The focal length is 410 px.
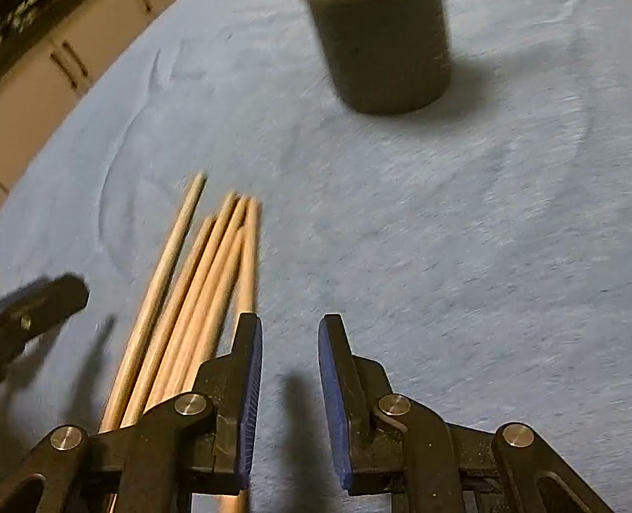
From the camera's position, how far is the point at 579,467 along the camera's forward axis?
97 mm

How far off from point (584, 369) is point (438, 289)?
6.4 centimetres

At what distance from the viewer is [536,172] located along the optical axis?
162 millimetres

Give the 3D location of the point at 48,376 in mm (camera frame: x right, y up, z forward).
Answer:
(-139, -68, 175)

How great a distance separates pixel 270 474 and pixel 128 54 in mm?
479

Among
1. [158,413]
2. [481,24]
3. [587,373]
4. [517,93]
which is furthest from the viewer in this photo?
[481,24]

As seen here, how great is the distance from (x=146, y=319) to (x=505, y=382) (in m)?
0.151

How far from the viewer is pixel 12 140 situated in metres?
0.761

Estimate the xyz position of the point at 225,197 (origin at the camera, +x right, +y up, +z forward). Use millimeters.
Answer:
(-48, 31, 210)

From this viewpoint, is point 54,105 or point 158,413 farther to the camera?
point 54,105

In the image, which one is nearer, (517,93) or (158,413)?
(158,413)

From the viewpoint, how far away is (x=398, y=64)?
0.183m

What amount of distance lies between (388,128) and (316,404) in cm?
14.1

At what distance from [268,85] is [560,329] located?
0.234m

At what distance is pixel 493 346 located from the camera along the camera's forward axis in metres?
0.130

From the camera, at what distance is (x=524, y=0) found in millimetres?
244

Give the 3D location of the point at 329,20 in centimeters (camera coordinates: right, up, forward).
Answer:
(0.8, 11.1, 16.9)

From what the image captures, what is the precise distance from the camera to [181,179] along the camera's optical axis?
0.232 m

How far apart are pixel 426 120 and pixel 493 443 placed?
0.169 m

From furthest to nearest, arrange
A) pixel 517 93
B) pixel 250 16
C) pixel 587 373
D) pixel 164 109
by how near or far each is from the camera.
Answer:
pixel 250 16 → pixel 164 109 → pixel 517 93 → pixel 587 373

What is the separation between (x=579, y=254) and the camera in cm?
13.6

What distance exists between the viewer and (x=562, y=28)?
21.4 centimetres
